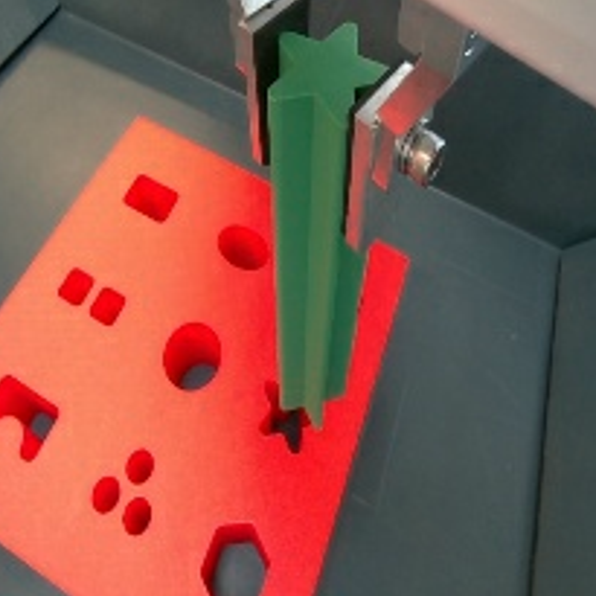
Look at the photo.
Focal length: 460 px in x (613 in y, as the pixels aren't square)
Find the distance between pixel (425, 338) and the camera. [mm] Number only.
Answer:
359
need distance pixel (434, 329) to pixel (492, 295)
[mm] Number only.
Answer:
61
what's the real distance pixel (443, 338) to pixel (492, 103)
[mm] Number only.
Answer:
142
Need depth of pixel (443, 338) from the camera. [mm] Number only.
Answer:
360
Using depth, how far is pixel (268, 292) from pixel (553, 289) (mm)? Number only.
Answer:
252
